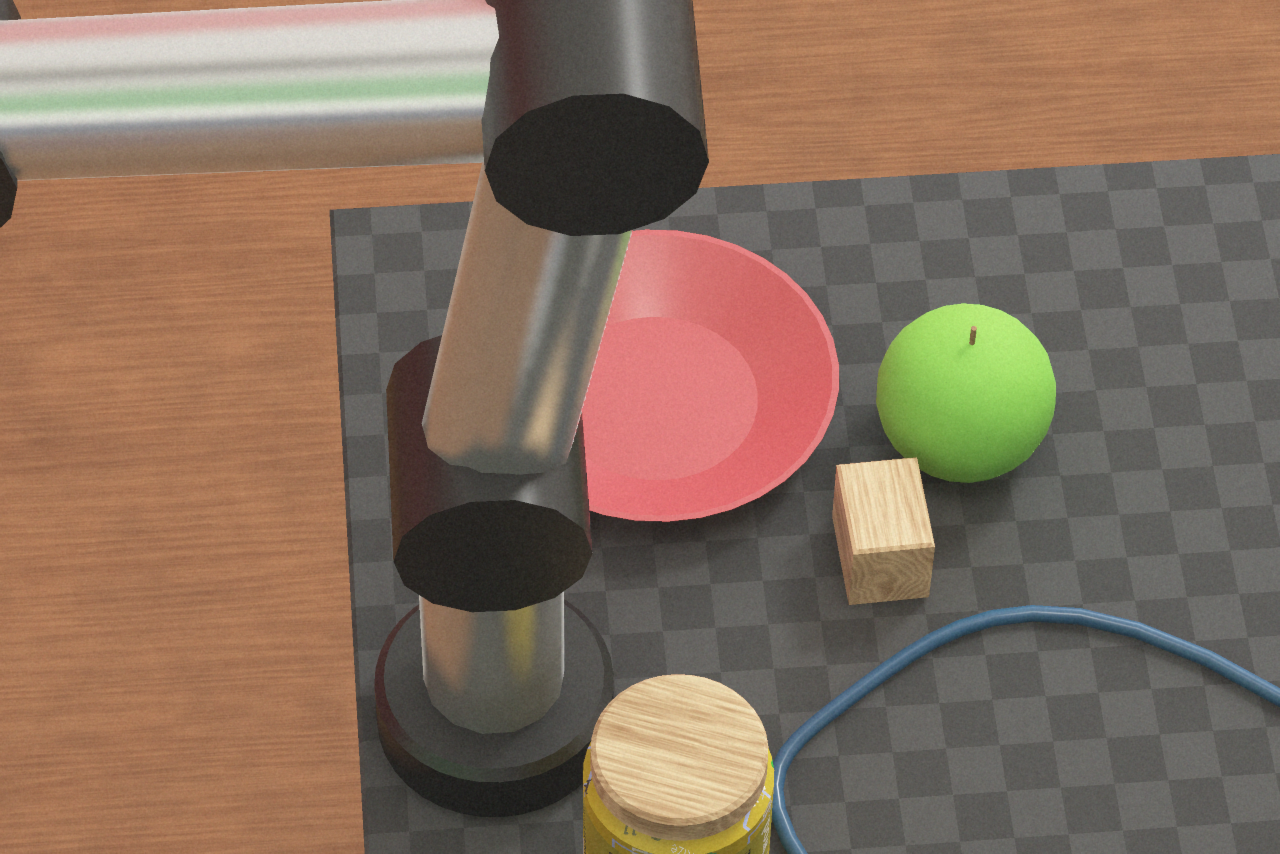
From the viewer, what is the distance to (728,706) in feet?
5.36

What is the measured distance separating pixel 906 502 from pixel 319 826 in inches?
41.47

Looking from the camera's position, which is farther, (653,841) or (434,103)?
(653,841)

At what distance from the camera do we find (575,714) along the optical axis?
5.642 ft

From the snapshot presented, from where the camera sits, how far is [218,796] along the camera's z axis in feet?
9.08

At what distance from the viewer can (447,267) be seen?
1.90 metres

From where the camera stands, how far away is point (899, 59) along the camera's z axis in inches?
123.99

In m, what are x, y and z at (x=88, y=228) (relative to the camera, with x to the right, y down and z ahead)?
(-0.394, -0.142, 3.046)

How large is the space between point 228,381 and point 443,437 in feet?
4.63

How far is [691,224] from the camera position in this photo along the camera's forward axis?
191.5cm

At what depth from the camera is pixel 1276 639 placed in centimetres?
178.7

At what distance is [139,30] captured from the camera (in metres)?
1.47

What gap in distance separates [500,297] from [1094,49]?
1723 millimetres

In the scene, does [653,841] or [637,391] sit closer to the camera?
[653,841]

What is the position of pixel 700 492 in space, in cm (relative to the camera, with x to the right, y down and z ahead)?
(2.6, 2.8, 181.3)

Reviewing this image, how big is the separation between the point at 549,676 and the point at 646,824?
114 mm

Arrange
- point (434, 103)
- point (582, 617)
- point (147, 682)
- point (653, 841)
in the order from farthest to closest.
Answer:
1. point (147, 682)
2. point (582, 617)
3. point (653, 841)
4. point (434, 103)
